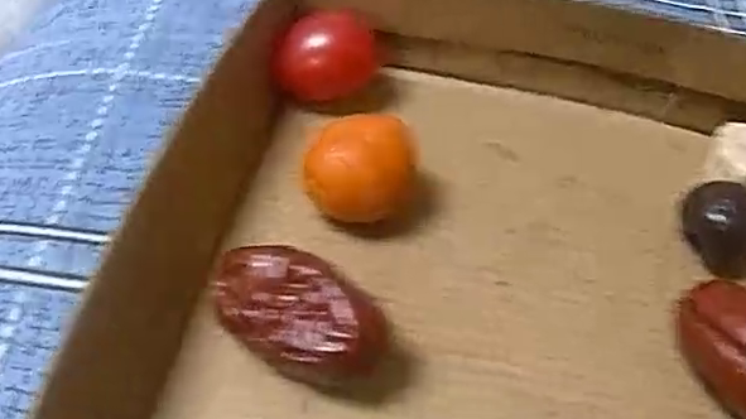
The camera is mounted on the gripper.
[request] depth of the dark round fruit near 720,217
Round it.
[reply] Approx. 20 cm.
[request] Let's figure out how wide the red tomato near 327,57 is. Round it.
[reply] Approx. 3 cm.
[request] If I'm looking through this camera, how far away is the red tomato near 327,57? Round it.
[reply] Approx. 22 cm.
